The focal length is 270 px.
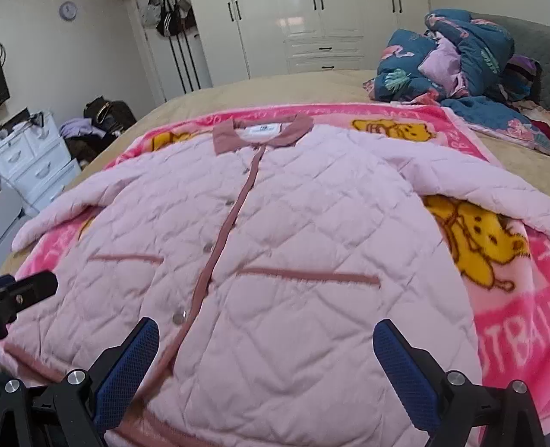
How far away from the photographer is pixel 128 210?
1.390ft

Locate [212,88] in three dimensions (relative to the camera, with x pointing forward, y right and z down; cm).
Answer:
(159.5, -40.9, -91.9)

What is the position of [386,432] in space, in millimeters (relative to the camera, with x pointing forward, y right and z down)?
(128, 80, 141)

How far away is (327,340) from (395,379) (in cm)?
11.8

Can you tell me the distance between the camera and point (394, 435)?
0.12 meters

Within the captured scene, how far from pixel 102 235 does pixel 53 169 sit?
57.37 inches

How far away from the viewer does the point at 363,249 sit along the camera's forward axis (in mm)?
271

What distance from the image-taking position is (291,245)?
0.968 feet

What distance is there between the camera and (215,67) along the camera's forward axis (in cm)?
237.1

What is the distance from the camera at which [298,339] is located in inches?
7.73

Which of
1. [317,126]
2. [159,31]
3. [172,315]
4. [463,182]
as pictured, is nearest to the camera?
[172,315]

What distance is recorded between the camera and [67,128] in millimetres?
1381

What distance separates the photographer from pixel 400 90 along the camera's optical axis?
79.7cm

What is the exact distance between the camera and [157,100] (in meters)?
3.14

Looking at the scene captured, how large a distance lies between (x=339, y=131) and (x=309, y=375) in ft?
1.64

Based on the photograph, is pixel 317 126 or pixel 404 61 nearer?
pixel 317 126

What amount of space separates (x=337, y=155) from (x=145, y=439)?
0.48m

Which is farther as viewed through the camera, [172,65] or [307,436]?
[172,65]

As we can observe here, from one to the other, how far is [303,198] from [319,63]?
8.433ft

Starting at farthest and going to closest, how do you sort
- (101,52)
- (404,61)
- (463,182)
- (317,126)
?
(101,52) → (404,61) → (317,126) → (463,182)

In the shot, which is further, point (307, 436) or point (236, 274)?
point (236, 274)

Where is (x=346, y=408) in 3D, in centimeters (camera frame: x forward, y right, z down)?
(14.6, 5.2, 12.7)

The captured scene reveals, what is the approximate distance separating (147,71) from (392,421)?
3916mm
